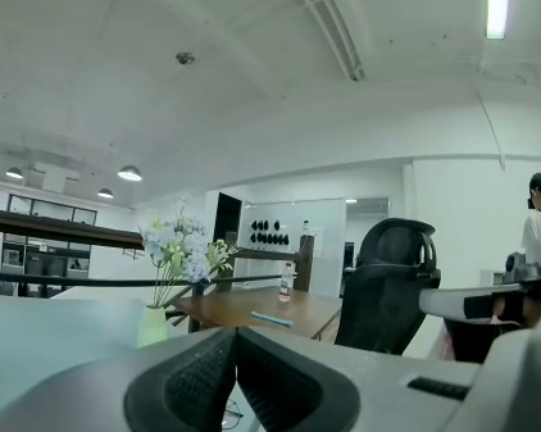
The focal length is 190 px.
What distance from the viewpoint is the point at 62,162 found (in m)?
3.121

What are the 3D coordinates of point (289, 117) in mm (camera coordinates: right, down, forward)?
(310, -1469, 2789)

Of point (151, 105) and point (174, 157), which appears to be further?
point (174, 157)

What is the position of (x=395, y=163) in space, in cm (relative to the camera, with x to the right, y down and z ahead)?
(146.6, -62.0, 212.8)

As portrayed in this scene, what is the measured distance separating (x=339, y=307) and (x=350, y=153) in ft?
6.061

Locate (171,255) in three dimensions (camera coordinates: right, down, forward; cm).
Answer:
(-14.1, 5.6, 24.7)

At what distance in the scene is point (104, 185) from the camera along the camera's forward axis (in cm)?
428.5

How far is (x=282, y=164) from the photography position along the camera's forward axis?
2.713 meters

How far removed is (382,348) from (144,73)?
12.337 feet

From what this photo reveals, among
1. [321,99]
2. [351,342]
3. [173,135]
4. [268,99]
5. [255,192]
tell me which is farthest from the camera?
[255,192]

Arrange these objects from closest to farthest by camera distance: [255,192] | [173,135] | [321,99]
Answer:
[321,99], [173,135], [255,192]

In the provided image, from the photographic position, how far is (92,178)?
3.957 metres

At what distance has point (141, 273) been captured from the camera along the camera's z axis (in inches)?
81.28

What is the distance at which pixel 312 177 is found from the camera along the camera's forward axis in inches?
166.92

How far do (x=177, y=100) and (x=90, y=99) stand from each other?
1.552 m

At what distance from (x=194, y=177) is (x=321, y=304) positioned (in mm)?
3381

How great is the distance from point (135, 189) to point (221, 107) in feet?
12.330

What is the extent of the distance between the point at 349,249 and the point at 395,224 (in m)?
3.734

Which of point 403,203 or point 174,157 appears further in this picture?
point 174,157

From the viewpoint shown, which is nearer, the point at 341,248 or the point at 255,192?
the point at 341,248

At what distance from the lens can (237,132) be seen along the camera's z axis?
10.606 feet

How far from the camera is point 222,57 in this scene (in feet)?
7.239

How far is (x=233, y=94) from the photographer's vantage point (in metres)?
2.888
